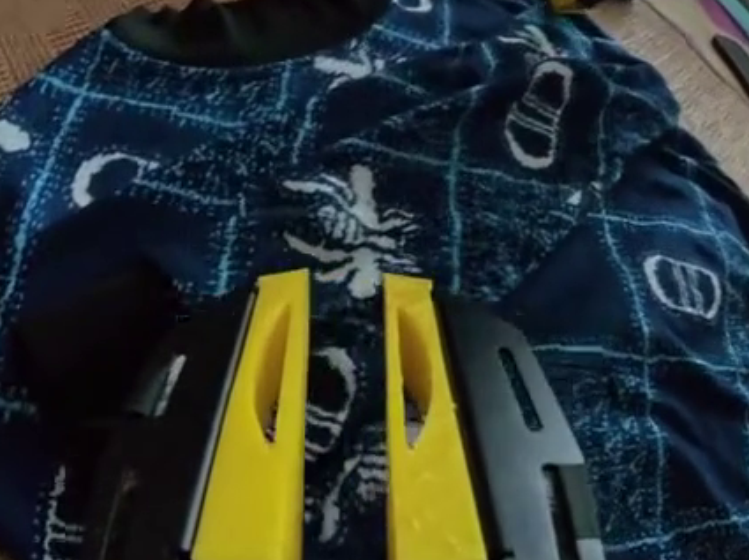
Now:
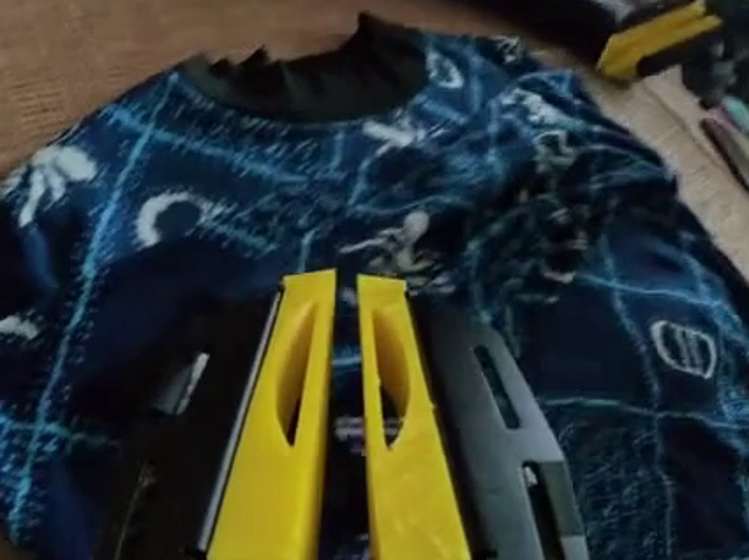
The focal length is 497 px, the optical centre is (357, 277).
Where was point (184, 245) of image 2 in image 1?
[115, 205]
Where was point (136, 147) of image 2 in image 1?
[70, 110]
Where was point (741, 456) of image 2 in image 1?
[747, 404]
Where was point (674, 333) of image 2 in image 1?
[671, 269]
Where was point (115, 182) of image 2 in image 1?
[49, 149]
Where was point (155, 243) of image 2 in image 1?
[87, 206]
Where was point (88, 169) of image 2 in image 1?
[22, 140]
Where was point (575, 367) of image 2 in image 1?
[552, 309]
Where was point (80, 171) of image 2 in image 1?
[13, 143]
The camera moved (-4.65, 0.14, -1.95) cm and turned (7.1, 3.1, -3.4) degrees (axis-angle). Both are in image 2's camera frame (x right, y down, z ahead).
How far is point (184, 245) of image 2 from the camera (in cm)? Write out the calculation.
Match in image 1: (115, 205)
Lens distortion: too large to triangulate
Depth ≈ 25.7 cm
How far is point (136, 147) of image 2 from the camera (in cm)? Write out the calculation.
Match in image 1: (70, 110)
Lens distortion: too large to triangulate
Depth ≈ 28.6 cm
